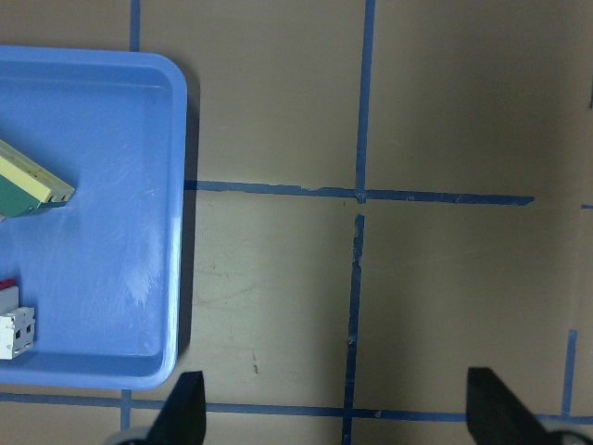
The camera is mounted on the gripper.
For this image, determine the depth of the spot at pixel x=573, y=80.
roughly 17.7 inches

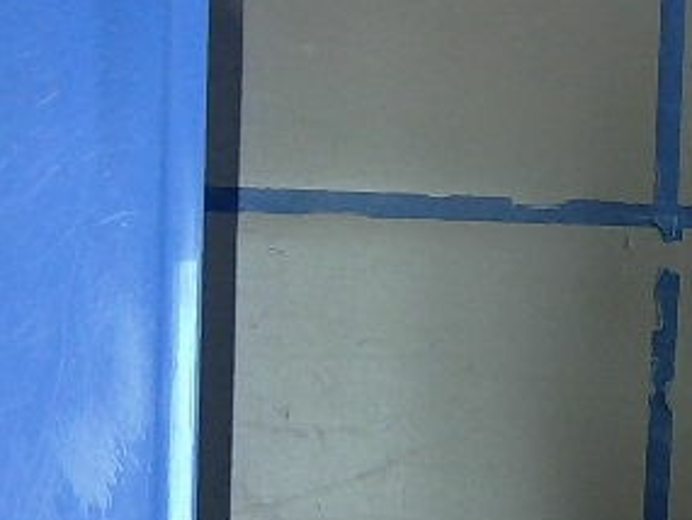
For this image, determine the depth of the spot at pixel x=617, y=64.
roughly 17.3 inches

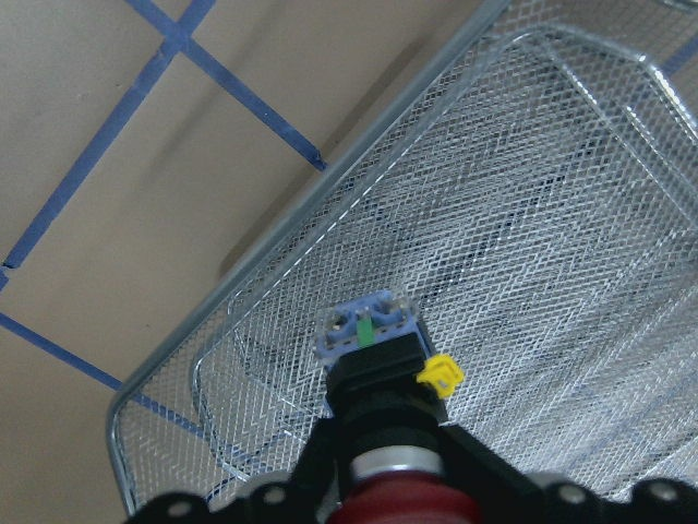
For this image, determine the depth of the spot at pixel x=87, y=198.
roughly 12.9 inches

